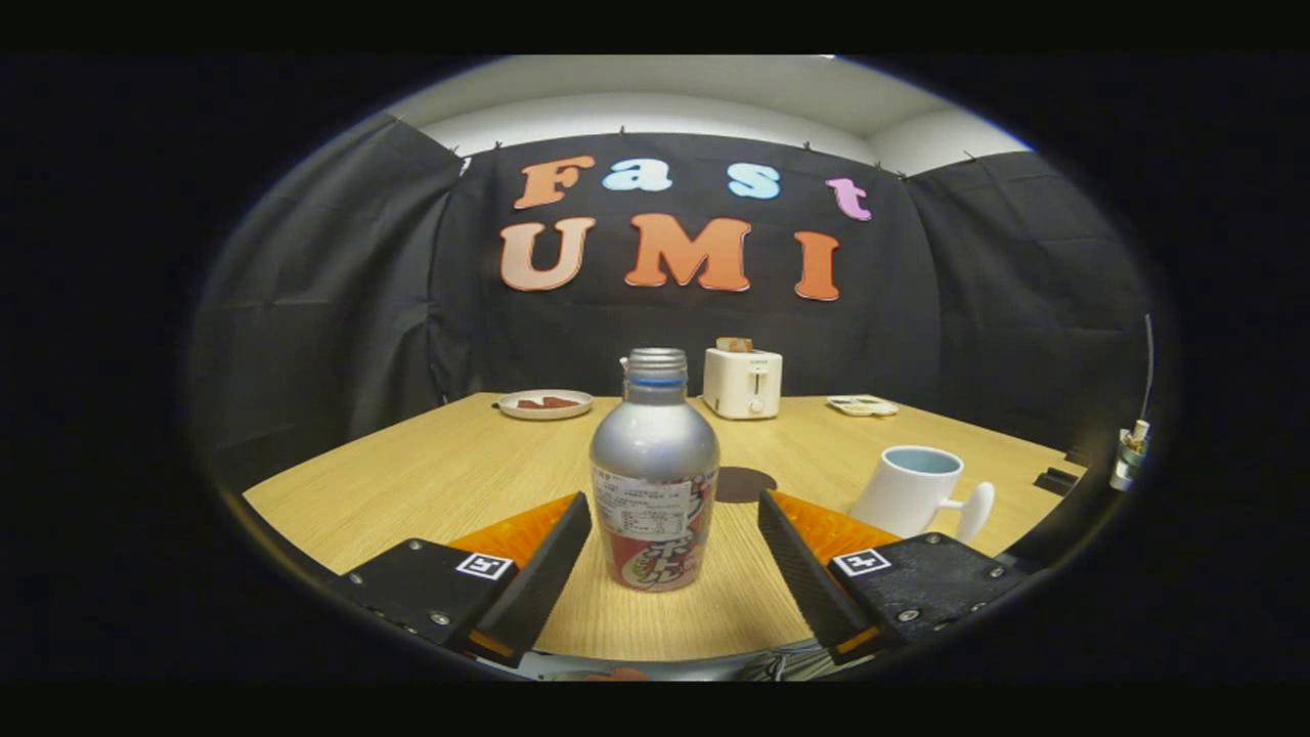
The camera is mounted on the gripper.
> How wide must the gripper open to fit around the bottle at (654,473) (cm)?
Probably around 6.4 centimetres.
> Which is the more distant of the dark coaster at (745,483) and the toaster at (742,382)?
It's the toaster.
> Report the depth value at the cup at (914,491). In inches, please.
It's roughly 6.2 inches from the lens.
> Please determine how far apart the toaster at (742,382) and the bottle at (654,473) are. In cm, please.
Roughly 48.2 centimetres in a straight line.
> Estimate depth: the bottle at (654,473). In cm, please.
About 14.8 centimetres from the camera.
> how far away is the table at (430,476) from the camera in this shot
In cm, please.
30.2 centimetres.
